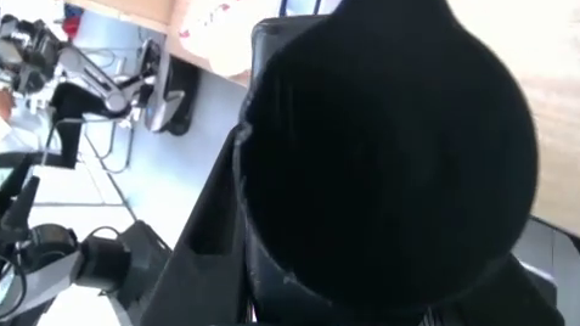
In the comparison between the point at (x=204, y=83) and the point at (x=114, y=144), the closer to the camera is the point at (x=204, y=83).
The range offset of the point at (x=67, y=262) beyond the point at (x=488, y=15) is 0.19 metres.
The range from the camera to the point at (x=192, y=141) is 2.20 metres.
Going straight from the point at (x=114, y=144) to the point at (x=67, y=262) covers 2.86 metres.
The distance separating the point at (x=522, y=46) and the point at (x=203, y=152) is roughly 1.87 metres.
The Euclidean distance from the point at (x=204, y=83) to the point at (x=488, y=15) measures 1.93 metres.
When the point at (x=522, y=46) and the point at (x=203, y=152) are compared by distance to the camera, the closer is the point at (x=522, y=46).
